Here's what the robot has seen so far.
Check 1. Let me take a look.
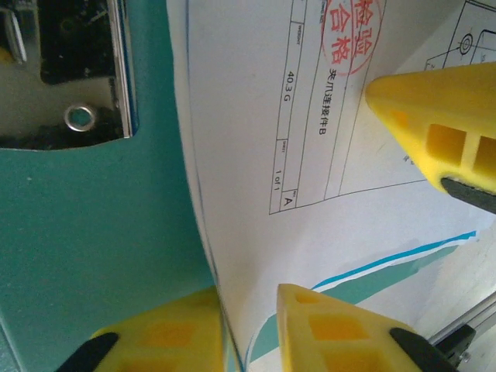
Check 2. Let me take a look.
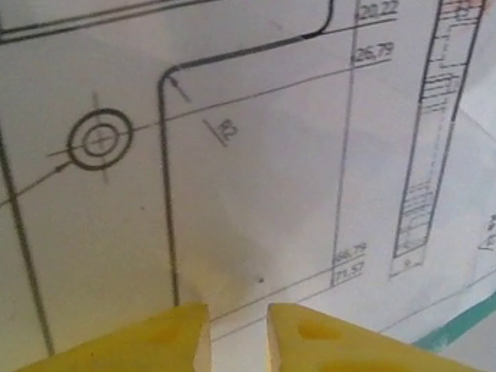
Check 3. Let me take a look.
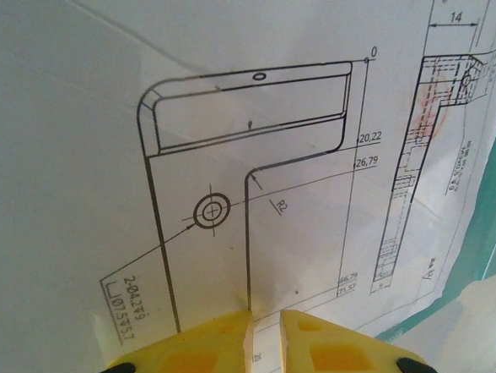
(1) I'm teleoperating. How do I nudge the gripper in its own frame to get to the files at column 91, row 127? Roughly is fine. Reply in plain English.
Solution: 3 cm to the left, 6 cm up and 1 cm back in the hand's frame.
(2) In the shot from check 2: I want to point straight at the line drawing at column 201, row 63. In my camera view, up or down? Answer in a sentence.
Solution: The answer is up.
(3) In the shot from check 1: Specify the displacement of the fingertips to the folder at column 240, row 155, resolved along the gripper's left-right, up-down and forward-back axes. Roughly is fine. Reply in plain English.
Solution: Roughly 0 cm to the left, 4 cm up and 1 cm forward.
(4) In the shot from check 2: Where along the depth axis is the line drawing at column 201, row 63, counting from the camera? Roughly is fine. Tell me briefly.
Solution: Looks like 7 cm.
